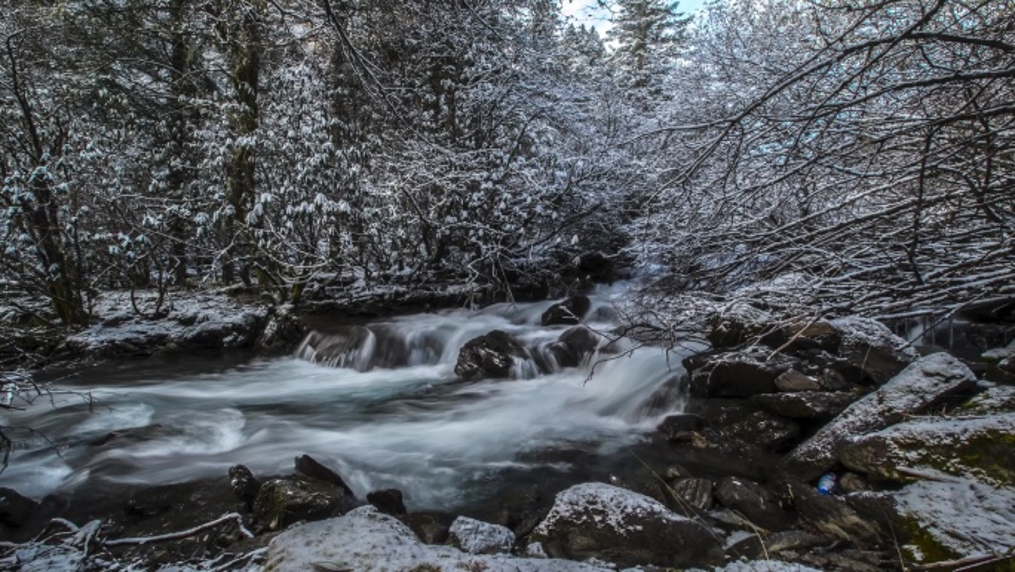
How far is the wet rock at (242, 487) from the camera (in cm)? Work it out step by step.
Opposite edges: (229, 468), (255, 500)
Real span ≈ 32.5 cm
Span in pixels = √((255 − 229)² + (500 − 468)²) = 41 px
Focal length ≈ 500 px
Distance = focal length × real span / span in pixels = 500 × 32.5 / 41 = 396.3 cm
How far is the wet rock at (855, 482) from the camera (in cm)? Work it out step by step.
Opposite edges: (839, 488), (871, 485)
Real span ≈ 21.8 cm
Span in pixels = √((871 − 839)² + (488 − 485)²) = 32 px
Distance = focal length × real span / span in pixels = 500 × 21.8 / 32 = 340.6 cm
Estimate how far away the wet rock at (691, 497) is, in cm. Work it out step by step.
Opposite edges: (670, 489), (713, 489)
Real span ≈ 30.6 cm
Span in pixels = 713 − 670 = 43 px
Distance = focal length × real span / span in pixels = 500 × 30.6 / 43 = 355.8 cm
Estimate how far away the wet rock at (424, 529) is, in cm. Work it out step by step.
Opposite edges: (401, 519), (454, 519)
Real span ≈ 36.6 cm
Span in pixels = 454 − 401 = 53 px
Distance = focal length × real span / span in pixels = 500 × 36.6 / 53 = 345.3 cm
